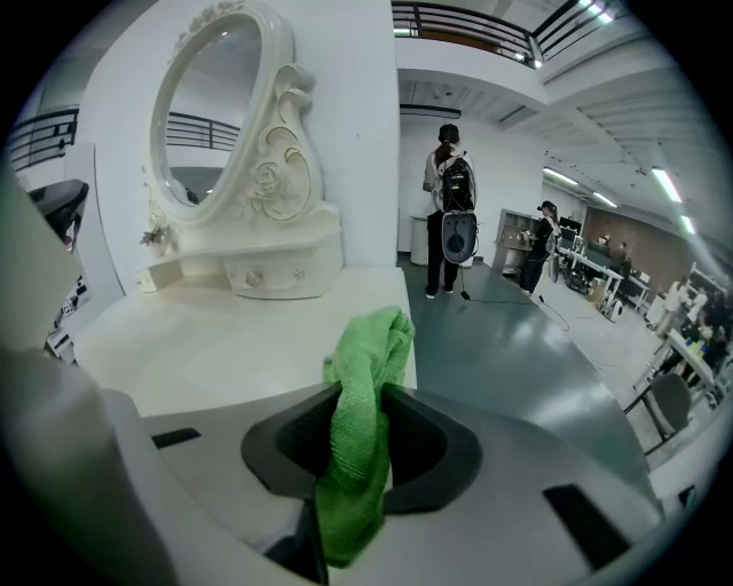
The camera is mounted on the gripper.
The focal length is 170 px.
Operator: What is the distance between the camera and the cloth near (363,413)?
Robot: Approximately 3.1 inches.
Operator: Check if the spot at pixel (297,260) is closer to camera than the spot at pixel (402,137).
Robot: Yes.
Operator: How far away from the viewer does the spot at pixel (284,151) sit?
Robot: Approximately 9.2 inches.
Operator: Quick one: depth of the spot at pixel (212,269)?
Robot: Approximately 14.8 inches.
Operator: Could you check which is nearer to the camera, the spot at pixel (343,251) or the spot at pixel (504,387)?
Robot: The spot at pixel (343,251).
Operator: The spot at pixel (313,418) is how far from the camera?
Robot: Approximately 2.7 inches.
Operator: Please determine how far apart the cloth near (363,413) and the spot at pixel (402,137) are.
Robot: Approximately 126.9 inches.
